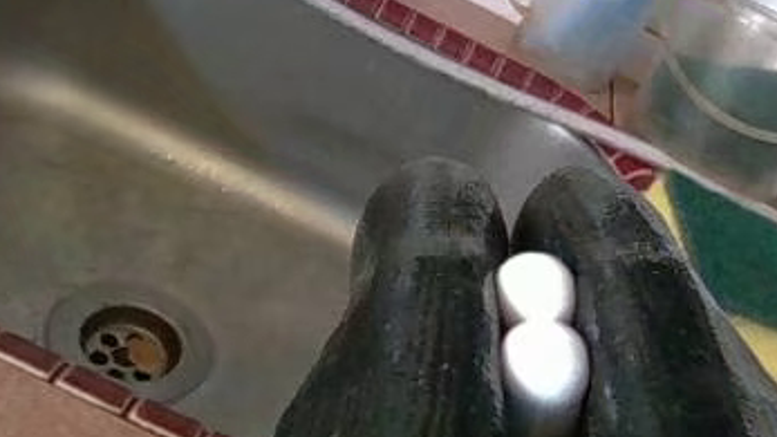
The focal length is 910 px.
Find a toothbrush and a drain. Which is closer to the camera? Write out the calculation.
Toothbrush: at (543, 355), depth ≈ 6.6 cm
Drain: at (126, 332), depth ≈ 44.7 cm
Compare the depths: 6.6 < 44.7
Answer: toothbrush
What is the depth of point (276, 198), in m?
0.548
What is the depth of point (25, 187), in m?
0.489
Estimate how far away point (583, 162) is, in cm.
49.2
